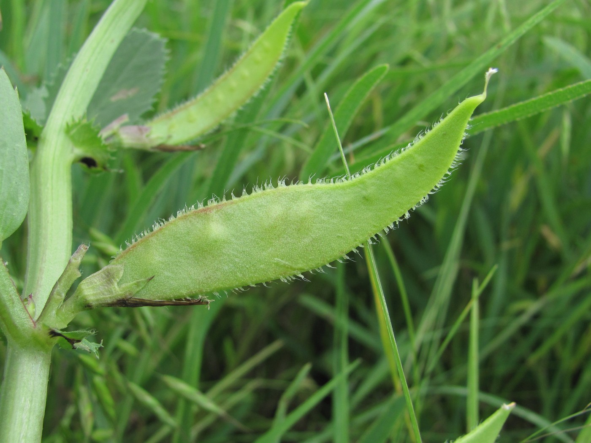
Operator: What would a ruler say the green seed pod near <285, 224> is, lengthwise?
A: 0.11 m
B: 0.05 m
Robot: B
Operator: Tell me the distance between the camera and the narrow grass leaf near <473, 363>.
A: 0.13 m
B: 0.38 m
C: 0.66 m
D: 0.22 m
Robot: A
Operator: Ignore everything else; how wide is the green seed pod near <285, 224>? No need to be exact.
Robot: 0.01 m.
